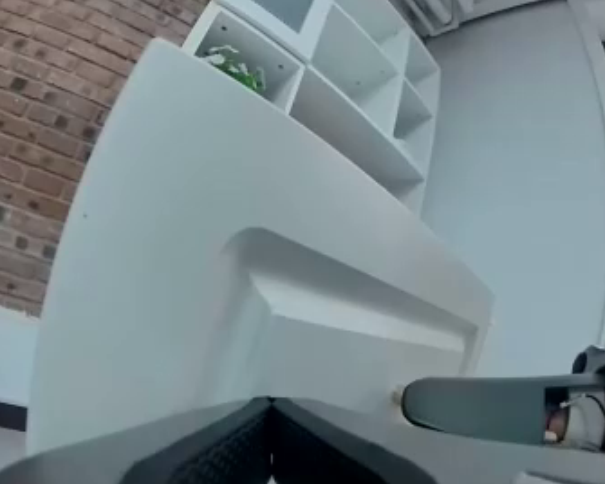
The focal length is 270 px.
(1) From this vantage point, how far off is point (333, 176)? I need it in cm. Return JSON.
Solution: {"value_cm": 12.4}
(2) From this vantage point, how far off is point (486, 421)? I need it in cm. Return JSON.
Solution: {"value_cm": 10.0}
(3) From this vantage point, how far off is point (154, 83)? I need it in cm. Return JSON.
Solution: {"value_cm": 8.7}
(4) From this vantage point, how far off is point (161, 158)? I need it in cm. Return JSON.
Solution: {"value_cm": 9.0}
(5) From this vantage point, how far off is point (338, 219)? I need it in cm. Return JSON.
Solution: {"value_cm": 12.7}
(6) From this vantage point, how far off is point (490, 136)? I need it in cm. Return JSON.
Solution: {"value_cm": 130.2}
